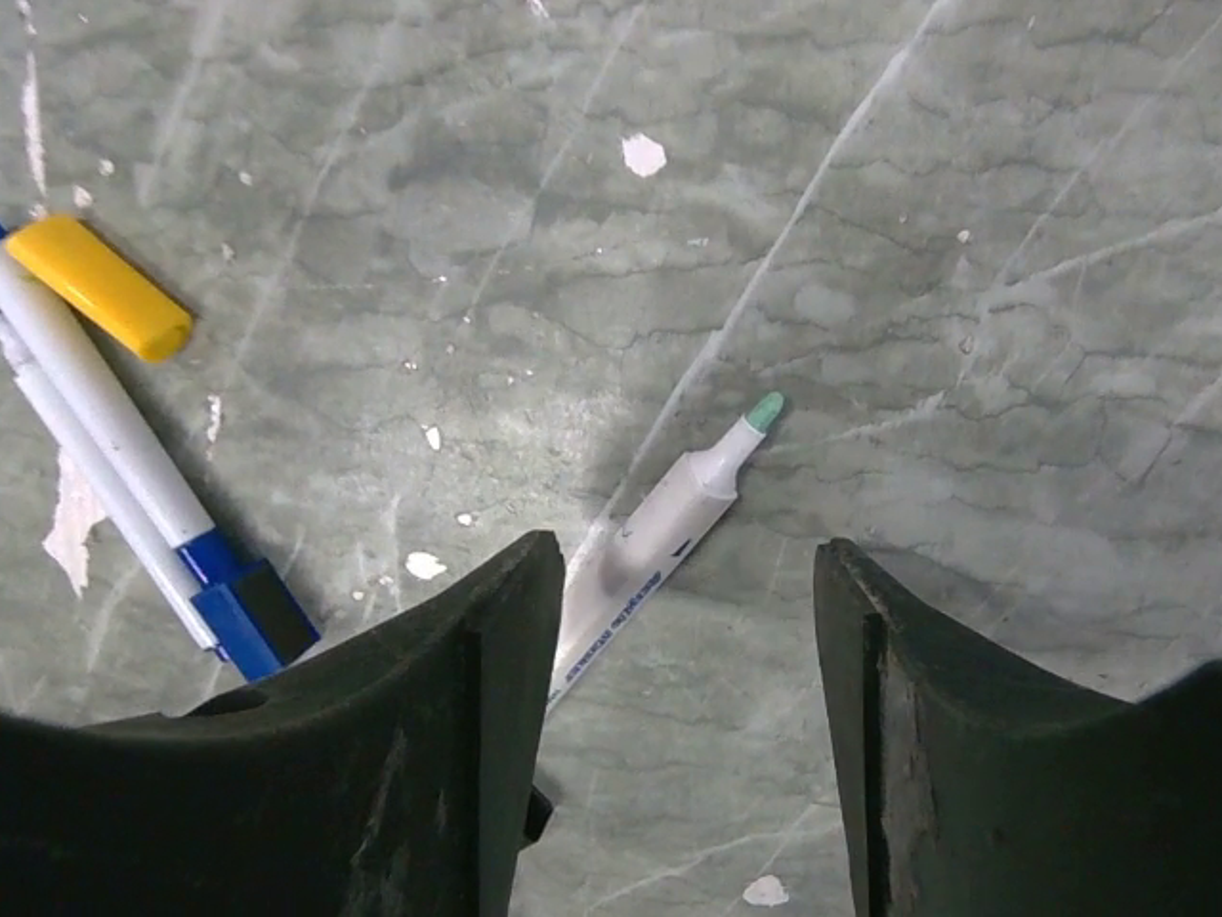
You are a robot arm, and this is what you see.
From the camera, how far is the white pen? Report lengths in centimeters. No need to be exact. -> 16 centimetres
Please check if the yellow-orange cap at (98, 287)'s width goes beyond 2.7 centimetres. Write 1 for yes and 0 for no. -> 0
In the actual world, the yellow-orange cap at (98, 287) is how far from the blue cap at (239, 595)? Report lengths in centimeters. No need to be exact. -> 6 centimetres
